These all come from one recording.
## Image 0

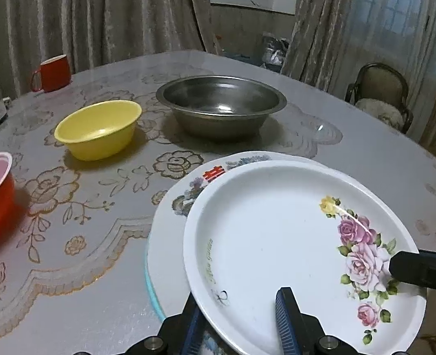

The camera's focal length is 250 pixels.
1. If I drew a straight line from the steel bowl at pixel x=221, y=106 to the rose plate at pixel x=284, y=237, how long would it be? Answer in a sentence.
My estimate is 11 in.
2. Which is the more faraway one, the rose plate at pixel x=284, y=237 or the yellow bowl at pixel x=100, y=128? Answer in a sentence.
The yellow bowl is further.
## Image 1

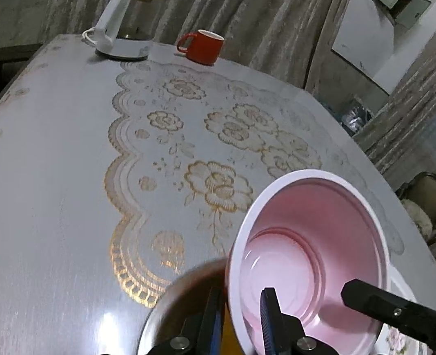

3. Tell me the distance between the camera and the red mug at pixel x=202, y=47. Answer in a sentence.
The depth is 24 in.
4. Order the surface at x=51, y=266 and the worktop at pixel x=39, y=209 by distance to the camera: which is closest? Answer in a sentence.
Pretty sure it's the surface at x=51, y=266.
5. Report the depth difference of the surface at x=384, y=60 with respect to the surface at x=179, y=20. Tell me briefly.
Roughly 30 in farther from the camera.
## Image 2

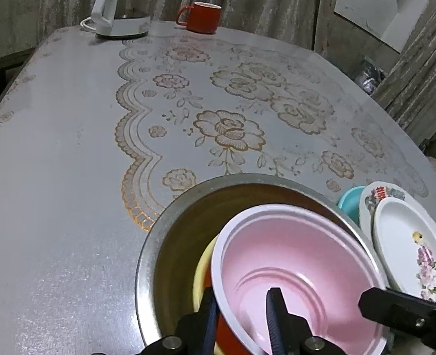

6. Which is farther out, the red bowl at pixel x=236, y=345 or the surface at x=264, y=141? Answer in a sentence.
The more distant is the surface at x=264, y=141.
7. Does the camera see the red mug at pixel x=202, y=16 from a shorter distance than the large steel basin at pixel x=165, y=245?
no
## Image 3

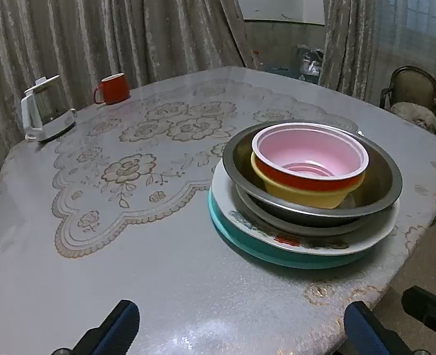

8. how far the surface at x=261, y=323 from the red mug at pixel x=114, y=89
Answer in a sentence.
The distance is about 31 in.
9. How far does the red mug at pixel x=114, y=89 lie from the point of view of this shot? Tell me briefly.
Maybe 29 in.
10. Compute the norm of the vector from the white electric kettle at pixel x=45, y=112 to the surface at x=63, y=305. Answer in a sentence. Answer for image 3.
They're about 23 in apart.
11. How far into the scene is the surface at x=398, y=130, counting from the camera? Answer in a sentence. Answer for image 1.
The depth is 79 in.
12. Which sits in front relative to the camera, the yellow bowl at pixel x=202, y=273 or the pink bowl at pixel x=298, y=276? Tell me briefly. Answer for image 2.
Looks like the yellow bowl.
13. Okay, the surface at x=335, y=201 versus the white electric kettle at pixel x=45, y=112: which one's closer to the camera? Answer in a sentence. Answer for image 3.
The surface at x=335, y=201 is nearer.
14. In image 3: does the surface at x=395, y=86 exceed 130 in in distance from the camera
no
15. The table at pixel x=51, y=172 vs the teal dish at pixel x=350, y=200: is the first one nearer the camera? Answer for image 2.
yes
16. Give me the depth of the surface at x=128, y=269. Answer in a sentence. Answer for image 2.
I'd say 6 in.
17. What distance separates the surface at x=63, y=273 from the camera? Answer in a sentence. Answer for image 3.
It's 9 in away.
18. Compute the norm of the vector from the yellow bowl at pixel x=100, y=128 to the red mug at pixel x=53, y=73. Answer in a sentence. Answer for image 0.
The distance is about 16 in.
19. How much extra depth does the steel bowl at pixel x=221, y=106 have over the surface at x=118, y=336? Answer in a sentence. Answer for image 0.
My estimate is 10 in.
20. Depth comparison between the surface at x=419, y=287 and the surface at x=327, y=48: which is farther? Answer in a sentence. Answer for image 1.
The surface at x=327, y=48 lies farther out.
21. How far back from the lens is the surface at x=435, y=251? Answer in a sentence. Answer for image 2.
Its depth is about 9 in.
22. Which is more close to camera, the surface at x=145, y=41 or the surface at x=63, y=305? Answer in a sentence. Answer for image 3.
It looks like the surface at x=63, y=305 is nearer.
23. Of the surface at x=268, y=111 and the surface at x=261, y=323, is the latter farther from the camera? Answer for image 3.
no
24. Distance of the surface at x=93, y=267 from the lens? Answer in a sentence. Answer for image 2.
It's roughly 6 in from the lens.
